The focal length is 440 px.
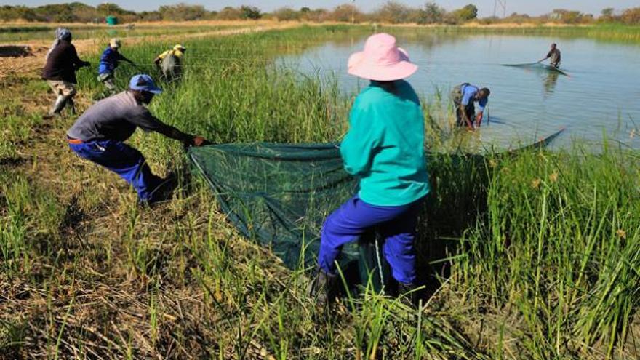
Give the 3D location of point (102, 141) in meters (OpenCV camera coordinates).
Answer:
(-1.79, -0.32, 3.61)

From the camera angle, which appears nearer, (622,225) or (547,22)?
(622,225)

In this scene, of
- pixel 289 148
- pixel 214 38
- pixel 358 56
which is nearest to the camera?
pixel 358 56

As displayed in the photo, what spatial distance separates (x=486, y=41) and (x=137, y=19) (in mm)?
47453

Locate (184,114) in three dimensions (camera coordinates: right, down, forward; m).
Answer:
(-1.43, -0.69, 4.60)

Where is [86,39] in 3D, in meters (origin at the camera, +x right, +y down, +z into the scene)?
(-9.83, -5.90, 18.38)

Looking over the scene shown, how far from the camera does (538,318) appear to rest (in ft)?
7.00

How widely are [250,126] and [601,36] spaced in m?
33.7

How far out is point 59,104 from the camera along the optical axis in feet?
21.1

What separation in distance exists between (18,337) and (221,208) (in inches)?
60.7

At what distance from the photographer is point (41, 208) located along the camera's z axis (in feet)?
10.2

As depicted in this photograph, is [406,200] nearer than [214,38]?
Yes

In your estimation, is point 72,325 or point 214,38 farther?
point 214,38

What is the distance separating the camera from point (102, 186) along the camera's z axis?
12.7 ft

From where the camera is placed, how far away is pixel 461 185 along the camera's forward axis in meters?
2.92

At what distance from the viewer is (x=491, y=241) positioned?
266 centimetres

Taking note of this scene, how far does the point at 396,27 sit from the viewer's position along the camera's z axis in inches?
1806

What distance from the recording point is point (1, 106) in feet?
20.7

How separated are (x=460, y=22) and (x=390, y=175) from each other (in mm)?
60319

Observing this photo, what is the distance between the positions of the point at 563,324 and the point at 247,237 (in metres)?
1.94

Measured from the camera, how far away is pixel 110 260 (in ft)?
9.00

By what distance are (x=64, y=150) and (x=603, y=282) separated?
5122 millimetres

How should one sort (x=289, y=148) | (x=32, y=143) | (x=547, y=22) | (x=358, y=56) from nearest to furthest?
(x=358, y=56), (x=289, y=148), (x=32, y=143), (x=547, y=22)
